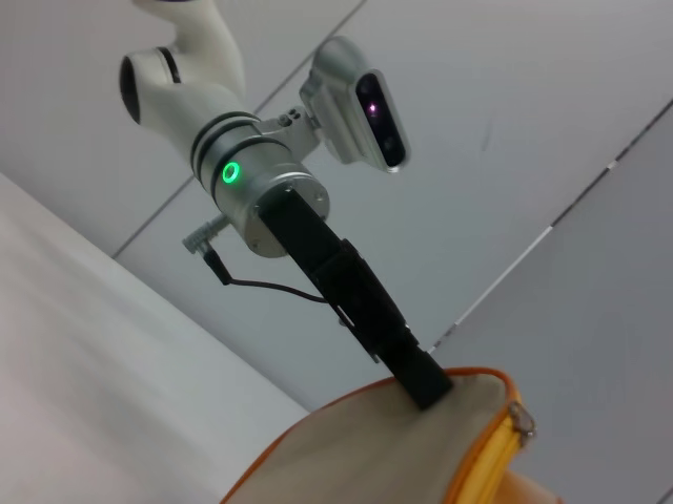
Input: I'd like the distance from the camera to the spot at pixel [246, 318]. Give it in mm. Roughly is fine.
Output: 797 mm
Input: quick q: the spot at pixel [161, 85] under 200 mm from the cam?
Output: No
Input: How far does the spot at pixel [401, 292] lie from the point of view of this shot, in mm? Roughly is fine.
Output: 852 mm
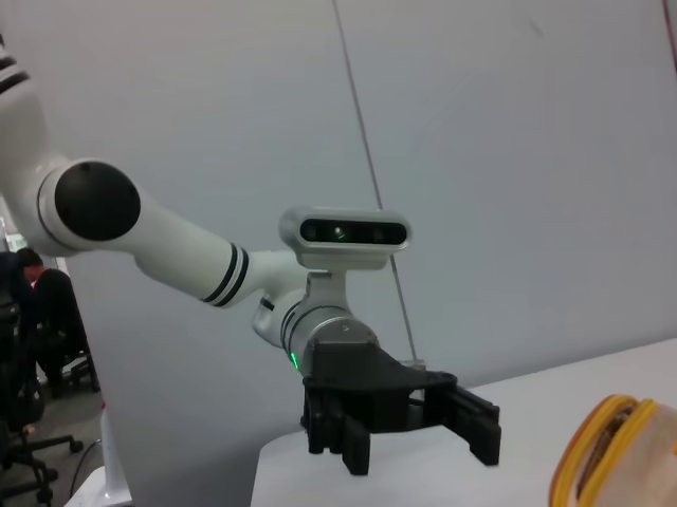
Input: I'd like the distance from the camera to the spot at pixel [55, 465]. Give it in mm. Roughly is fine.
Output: 3261 mm
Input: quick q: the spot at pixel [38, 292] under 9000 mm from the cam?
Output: Yes
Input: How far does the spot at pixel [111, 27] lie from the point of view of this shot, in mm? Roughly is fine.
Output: 738 mm
